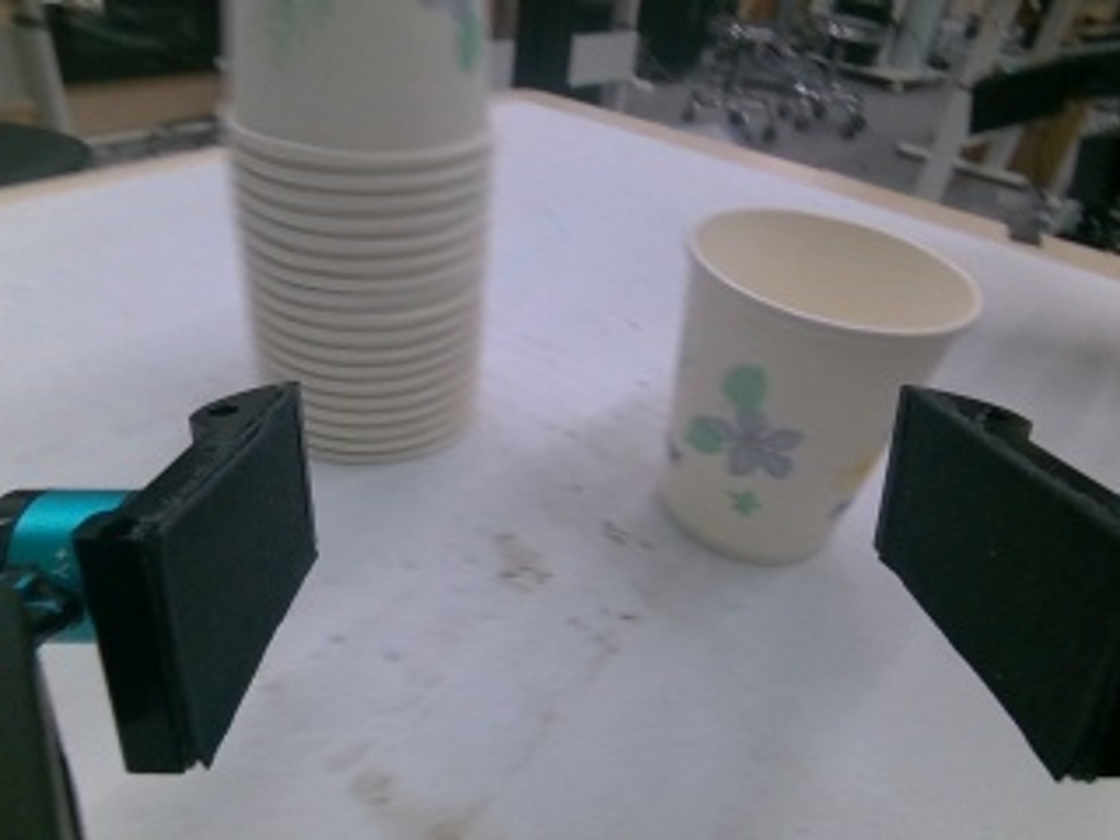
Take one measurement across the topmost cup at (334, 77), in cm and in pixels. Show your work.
Actual size ≈ 6.3 cm
Edge pixels: (229, 77), (488, 77)
Size in pixels = 488 − 229 = 259 px
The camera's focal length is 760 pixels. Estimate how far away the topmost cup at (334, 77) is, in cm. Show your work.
Distance from the camera = focal length × actual size / size in pixels = 760 × 6.3 / 259 = 18.5 cm
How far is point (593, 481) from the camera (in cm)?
23.9
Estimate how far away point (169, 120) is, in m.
2.501
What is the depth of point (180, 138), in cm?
241.3
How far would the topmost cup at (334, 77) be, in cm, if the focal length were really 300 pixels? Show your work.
Distance from the camera = focal length × actual size / size in pixels = 300 × 6.3 / 259 = 7.3 cm
